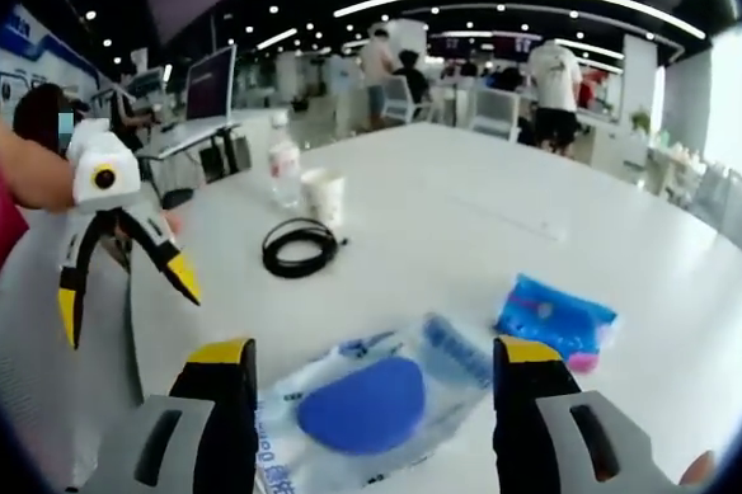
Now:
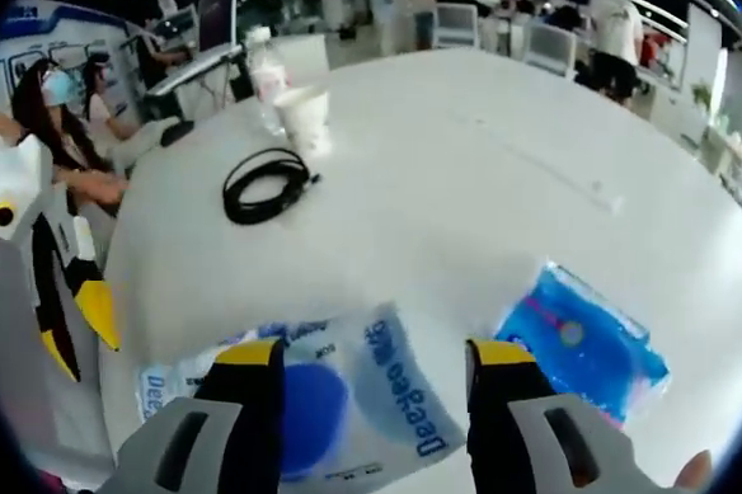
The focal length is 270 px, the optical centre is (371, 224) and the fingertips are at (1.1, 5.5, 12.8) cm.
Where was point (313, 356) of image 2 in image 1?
[388, 353]
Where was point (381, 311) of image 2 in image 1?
[429, 315]
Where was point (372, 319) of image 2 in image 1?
[425, 321]
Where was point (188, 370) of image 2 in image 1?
[284, 388]
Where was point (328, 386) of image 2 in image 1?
[405, 370]
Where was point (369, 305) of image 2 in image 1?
[414, 317]
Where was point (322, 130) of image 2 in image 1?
[339, 204]
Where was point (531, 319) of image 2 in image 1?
[517, 306]
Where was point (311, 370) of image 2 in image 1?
[389, 362]
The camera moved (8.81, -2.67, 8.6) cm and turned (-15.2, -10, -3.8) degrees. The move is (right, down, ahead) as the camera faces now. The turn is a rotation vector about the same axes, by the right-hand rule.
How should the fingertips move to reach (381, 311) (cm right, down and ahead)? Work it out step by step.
In image 1: (429, 315)
Lens distortion: small
With the camera's turn undone = (429, 315) rotated by (15.2, 10, 3.8) degrees = (472, 248)
Shift in x = 472 − 381 = 91 px
Pixels from centre = 472 − 371 = 101 px
Depth = (focal length × move right − pixels from centre × move ahead) ÷ shift = (270 × 8.81 − 101 × 8.6) ÷ 91 = (2378.7 − 868.6) ÷ 91 = 1510.1 ÷ 91 = 16.6 cm
Right of the camera ≈ 0.6 cm
Down from the camera ≈ 5.6 cm
Offset = (right, down, depth) − fingertips = (0.6, 5.6, 16.6) − (1.1, 5.5, 12.8) = (-0.5, 0.1, 3.8) cm
Would closing now pinch that exact spot? no
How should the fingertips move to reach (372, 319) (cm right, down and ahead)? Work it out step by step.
In image 1: (425, 321)
Lens distortion: small
With the camera's turn undone = (425, 321) rotated by (15.2, 10, 3.8) degrees = (467, 253)
Shift in x = 467 − 372 = 95 px
Pixels from centre = 467 − 371 = 96 px
Depth = (focal length × move right − pixels from centre × move ahead) ÷ shift = (270 × 8.81 − 96 × 8.6) ÷ 95 = (2378.7 − 825.6) ÷ 95 = 1553.1 ÷ 95 = 16.3 cm
Right of the camera ≈ 0.1 cm
Down from the camera ≈ 6.0 cm
Offset = (right, down, depth) − fingertips = (0.1, 6.0, 16.3) − (1.1, 5.5, 12.8) = (-1.0, 0.5, 3.5) cm
Would closing now pinch that exact spot? no
